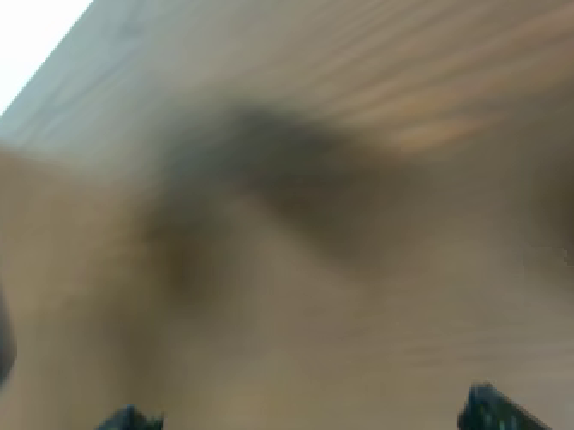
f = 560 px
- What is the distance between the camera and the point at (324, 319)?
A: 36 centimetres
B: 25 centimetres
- B
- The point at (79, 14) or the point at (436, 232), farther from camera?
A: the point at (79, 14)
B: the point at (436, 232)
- A
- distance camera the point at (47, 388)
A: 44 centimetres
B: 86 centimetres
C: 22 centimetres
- A
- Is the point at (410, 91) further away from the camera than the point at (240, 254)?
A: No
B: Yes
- A
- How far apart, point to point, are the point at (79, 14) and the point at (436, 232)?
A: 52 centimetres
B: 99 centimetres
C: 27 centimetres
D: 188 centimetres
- A
